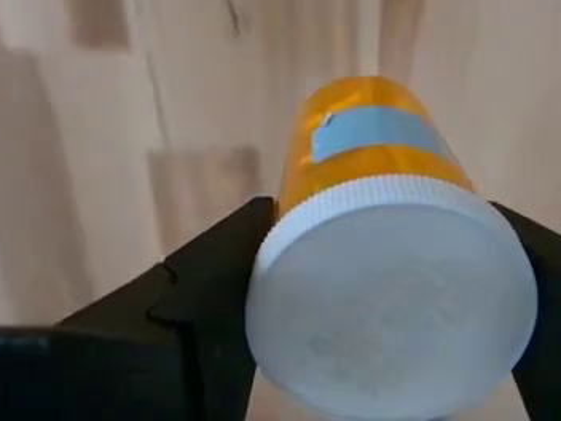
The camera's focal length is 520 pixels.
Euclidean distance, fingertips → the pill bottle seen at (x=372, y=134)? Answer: 0.025 meters in a straight line.
